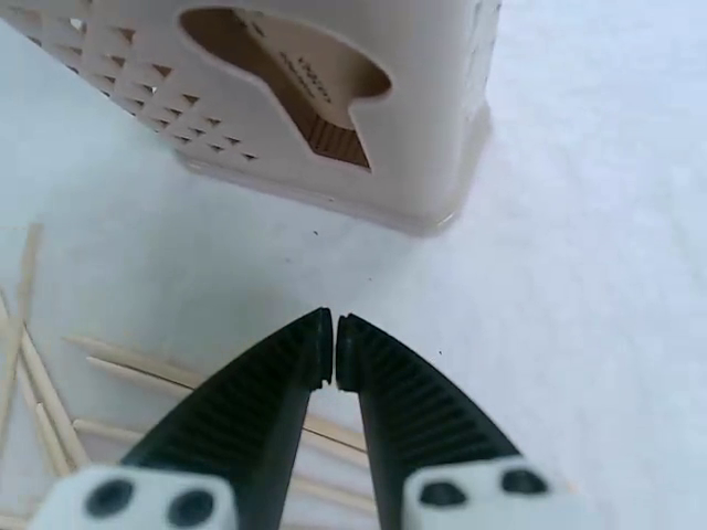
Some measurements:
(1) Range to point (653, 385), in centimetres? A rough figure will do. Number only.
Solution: 19
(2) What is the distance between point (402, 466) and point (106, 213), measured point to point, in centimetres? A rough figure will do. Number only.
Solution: 23
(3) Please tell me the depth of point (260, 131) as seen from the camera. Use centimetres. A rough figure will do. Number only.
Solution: 17
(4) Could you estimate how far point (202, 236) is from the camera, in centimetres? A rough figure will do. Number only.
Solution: 24
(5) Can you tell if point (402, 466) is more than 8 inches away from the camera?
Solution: no
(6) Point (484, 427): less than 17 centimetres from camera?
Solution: yes
